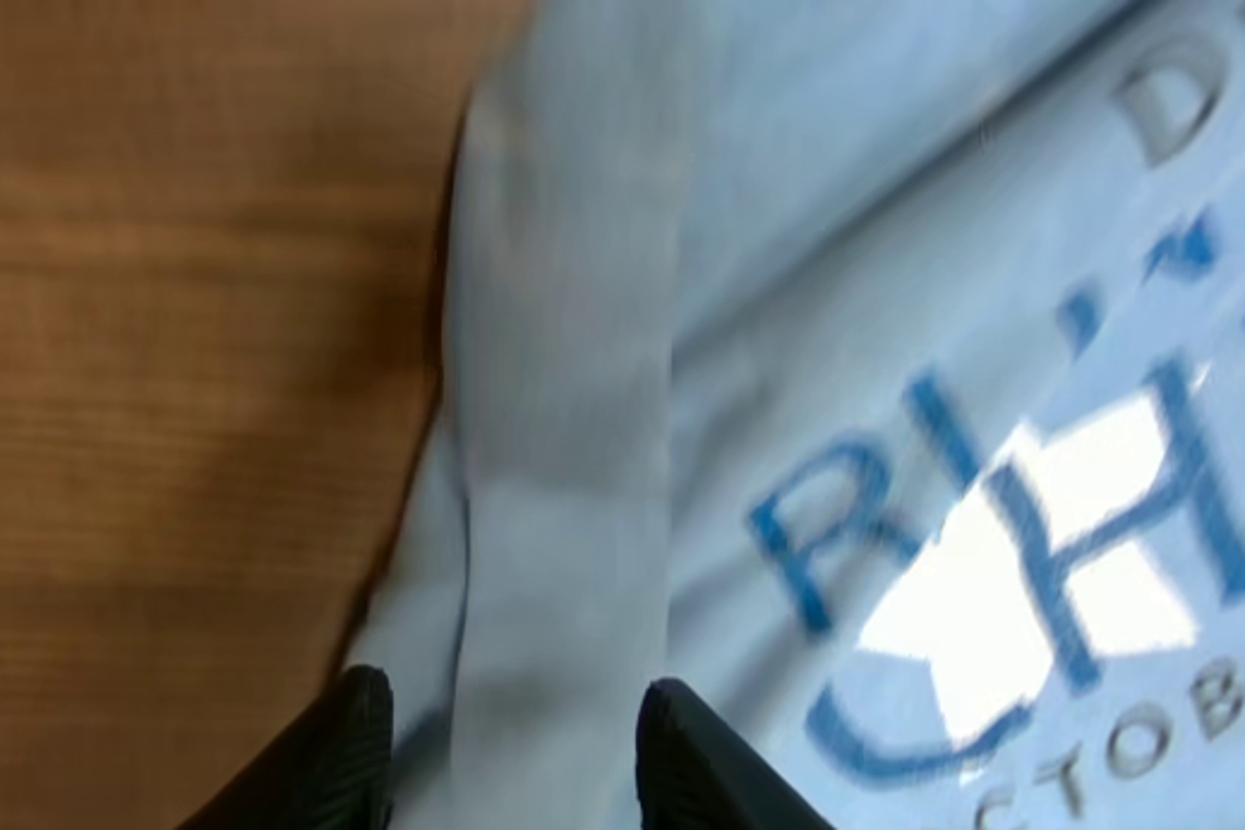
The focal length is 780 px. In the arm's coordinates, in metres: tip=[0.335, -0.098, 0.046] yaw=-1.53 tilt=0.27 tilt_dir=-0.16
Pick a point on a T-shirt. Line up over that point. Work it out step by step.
T-shirt: pixel (850, 471)
Spot straight below the gripper: (502, 572)
Error right in the image ~ 0.065 m
Error up in the image ~ 0.017 m
Image right, in the arm's axes = (cos(yaw), sin(yaw)) = (cos(-1.53), sin(-1.53)) = (0.041, -0.999)
Image up, in the arm's axes = (-sin(yaw), cos(yaw)) = (0.999, 0.041)
Move = error right * image right + error up * image up = 0.065 * (0.041, -0.999) + 0.017 * (0.999, 0.041) = (0.020, -0.064) m
Goal = tip + move = (0.335, -0.098) + (0.020, -0.064) = (0.355, -0.162) m
Length of the move = sqrt(0.020**2 + (-0.064)**2) = 0.067 m
Lined up before the move (within 0.02 m)? 0.067 >= 0.02, so no
